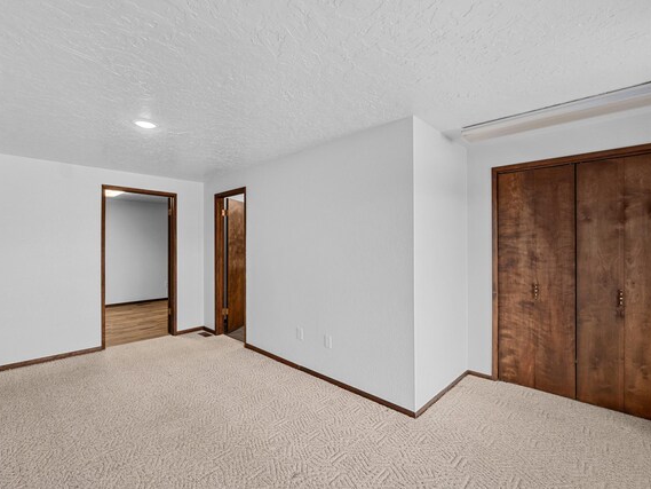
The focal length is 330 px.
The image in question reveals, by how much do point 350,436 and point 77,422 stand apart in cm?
204

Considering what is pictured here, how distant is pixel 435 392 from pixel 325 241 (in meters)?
1.64

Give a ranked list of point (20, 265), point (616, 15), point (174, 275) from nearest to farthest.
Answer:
point (616, 15) → point (20, 265) → point (174, 275)

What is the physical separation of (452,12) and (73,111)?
2614mm

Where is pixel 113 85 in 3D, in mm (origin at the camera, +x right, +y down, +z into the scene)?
(-1301, -979, 2076)

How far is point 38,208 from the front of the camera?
12.6ft

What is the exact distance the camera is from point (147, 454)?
2137mm

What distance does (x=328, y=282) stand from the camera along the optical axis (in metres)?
3.18

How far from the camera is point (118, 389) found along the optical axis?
307 cm

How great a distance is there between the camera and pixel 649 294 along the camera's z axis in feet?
7.98

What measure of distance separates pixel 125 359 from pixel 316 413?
2621 millimetres

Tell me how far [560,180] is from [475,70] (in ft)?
5.08

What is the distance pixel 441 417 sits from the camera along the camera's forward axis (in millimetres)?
2519

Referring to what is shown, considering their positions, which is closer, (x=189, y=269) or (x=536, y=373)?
(x=536, y=373)

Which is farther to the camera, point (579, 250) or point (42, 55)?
point (579, 250)

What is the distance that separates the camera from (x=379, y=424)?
2437 mm

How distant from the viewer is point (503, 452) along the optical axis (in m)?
2.08

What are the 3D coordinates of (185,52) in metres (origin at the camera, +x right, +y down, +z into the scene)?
(-0.72, -0.99, 1.73)

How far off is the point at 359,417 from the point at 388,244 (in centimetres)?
135

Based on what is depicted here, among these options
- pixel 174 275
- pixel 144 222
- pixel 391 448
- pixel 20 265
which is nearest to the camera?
pixel 391 448

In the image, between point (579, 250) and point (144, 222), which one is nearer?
point (579, 250)

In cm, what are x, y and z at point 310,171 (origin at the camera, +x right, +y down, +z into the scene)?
(-15, -75, 340)

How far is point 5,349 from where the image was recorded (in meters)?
3.63
